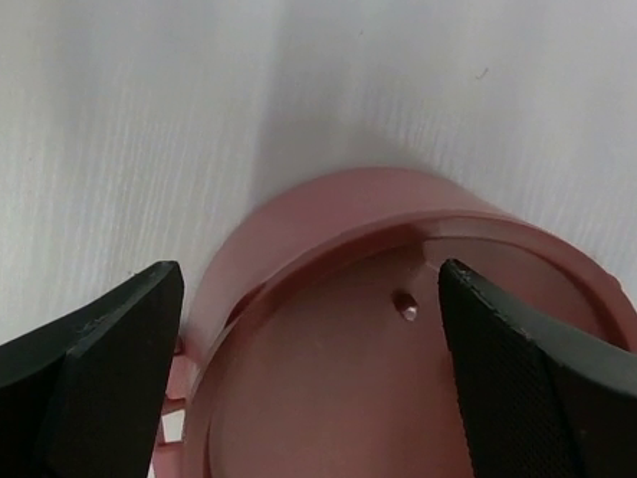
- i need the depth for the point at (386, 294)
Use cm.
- 16.0 centimetres
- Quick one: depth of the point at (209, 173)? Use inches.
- 7.9 inches
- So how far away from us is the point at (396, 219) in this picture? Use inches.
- 6.0 inches
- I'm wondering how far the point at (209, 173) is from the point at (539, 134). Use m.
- 0.130 metres
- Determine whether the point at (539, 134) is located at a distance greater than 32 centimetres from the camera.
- no
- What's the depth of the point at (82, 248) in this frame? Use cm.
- 20.1 centimetres
